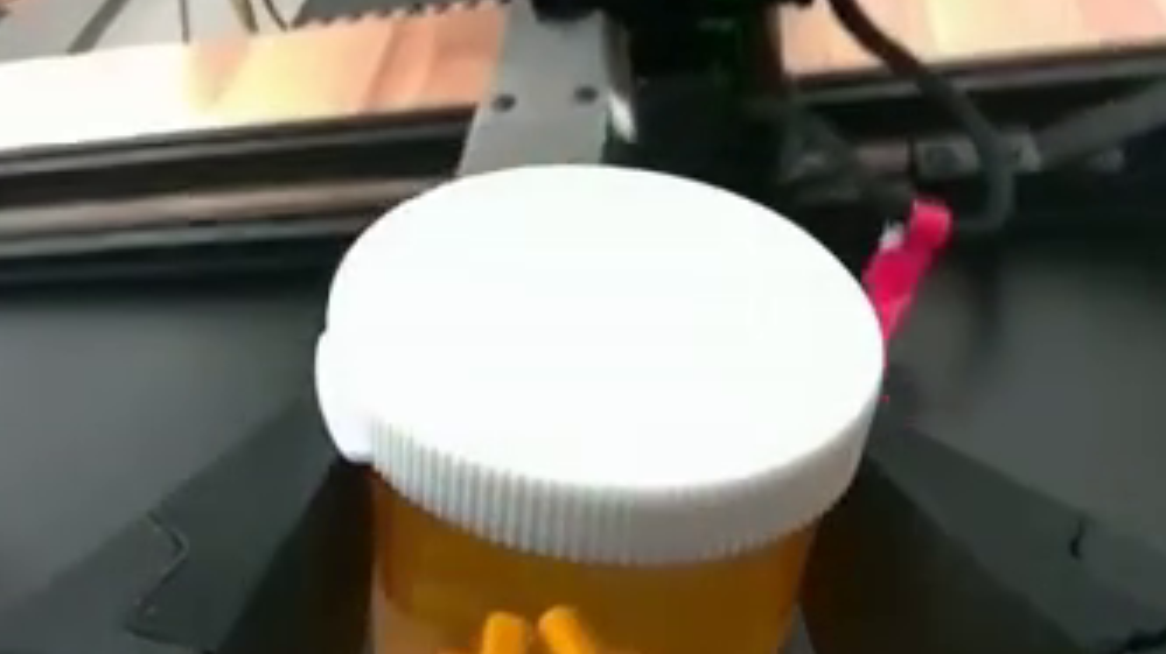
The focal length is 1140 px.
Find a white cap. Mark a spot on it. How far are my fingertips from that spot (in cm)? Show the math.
Where the fingertips would meet: at (584, 421), depth: about 11.0 cm
White cap: at (597, 358), depth: about 8.6 cm
Ahead = object depth - fingertip depth = 8.6 - 11.0 = -2.4 cm
Right of the fingertips: about -0.1 cm
Down from the fingertips: about -0.9 cm
Distance = sqrt(ahead^2 + right^2 + down^2) = sqrt((-2.4)^2 + (-0.1)^2 + (-0.9)^2) = 2.6 cm
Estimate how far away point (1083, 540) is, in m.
0.07
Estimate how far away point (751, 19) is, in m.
0.31
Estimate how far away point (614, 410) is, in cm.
8.1
